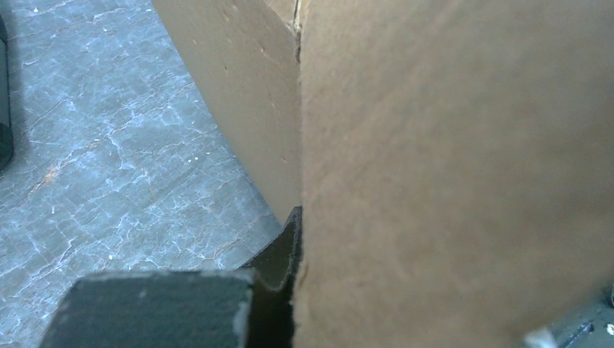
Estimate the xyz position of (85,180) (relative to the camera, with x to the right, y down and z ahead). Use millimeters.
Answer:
(-223, 5, 305)

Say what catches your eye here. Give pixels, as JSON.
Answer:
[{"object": "sheet", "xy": [449, 181]}]

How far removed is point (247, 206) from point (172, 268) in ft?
0.295

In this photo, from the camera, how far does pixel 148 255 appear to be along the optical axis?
29.0 cm

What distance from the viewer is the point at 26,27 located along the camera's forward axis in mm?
358

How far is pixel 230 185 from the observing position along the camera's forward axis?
330 millimetres

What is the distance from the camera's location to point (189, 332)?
30 millimetres

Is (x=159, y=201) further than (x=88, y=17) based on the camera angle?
No

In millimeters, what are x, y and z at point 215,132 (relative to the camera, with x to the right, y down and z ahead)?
(-108, -48, 350)

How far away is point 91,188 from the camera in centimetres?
30.3

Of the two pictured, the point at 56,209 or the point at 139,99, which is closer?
the point at 56,209

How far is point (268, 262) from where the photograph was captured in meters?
0.083

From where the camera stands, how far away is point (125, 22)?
385 millimetres

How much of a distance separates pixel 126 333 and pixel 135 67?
408mm

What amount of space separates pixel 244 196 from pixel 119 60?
222mm

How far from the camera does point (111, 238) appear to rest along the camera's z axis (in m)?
0.289

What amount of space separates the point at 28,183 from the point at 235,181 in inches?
7.58

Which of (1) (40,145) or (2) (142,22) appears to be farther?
(2) (142,22)
